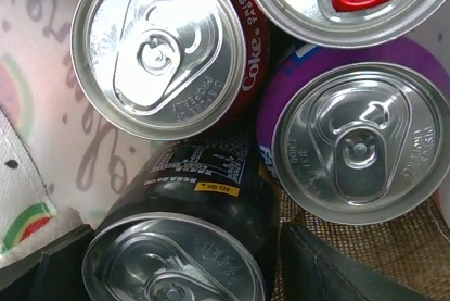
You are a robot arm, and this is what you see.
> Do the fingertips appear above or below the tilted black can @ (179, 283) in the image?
In the image, the fingertips are above the tilted black can @ (179, 283).
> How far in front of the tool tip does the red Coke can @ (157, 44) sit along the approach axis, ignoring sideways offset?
About 3.0 centimetres.
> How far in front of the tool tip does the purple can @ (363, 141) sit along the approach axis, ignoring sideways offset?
About 0.9 centimetres.
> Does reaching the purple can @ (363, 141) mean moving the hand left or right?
Easy: right.
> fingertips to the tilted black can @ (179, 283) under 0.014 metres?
No.
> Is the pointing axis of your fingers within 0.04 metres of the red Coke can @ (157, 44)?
No.
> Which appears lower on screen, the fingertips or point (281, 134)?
The fingertips are lower in the 2D image.
